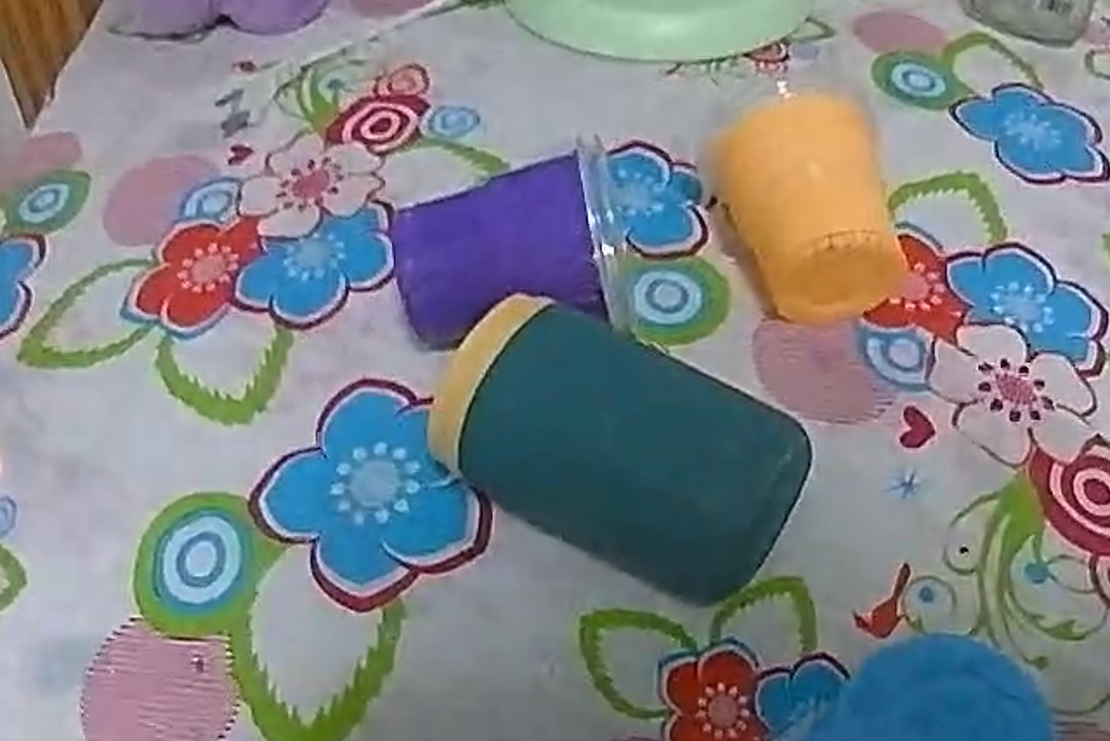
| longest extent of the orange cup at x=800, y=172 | 91 mm |
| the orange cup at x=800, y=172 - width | 58 mm |
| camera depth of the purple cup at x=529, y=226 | 352 mm |
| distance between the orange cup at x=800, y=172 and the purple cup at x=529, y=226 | 105 mm |
